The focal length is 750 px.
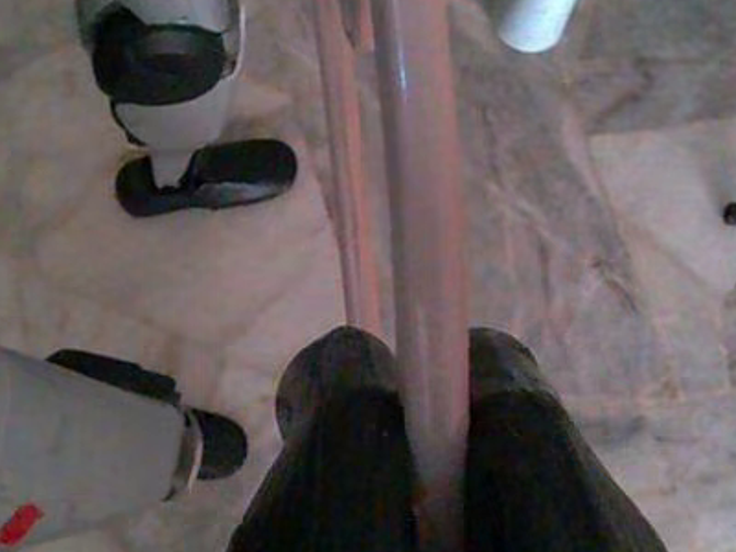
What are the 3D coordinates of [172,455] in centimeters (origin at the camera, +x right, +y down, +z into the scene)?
(-12.0, 11.0, 45.6)

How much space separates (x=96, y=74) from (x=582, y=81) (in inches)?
23.60

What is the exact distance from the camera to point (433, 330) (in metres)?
0.07

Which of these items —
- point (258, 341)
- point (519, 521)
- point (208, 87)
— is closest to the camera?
point (519, 521)

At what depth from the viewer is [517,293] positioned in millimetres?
824

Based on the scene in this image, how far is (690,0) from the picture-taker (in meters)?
0.91

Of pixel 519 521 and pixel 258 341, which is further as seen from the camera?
pixel 258 341

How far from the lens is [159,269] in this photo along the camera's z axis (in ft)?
2.67

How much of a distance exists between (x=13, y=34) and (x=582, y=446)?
38.14 inches

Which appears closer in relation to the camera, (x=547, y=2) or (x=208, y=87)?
(x=208, y=87)

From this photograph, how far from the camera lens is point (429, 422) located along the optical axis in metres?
0.07

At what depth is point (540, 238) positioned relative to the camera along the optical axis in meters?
0.84

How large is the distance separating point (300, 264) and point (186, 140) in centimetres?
28.0

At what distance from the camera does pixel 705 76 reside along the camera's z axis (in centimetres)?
89.3

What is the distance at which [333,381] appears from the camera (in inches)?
3.03

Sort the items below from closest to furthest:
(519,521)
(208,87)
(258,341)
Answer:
1. (519,521)
2. (208,87)
3. (258,341)

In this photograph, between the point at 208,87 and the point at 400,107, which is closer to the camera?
the point at 400,107

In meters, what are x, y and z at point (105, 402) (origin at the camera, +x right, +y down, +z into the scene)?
(-0.122, 0.059, 0.346)

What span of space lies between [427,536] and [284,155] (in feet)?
2.50

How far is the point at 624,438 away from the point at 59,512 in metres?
0.65

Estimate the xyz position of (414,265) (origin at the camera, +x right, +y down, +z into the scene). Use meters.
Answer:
(0.004, -0.001, 0.068)

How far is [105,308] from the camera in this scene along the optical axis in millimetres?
801

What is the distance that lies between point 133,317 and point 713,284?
0.64m
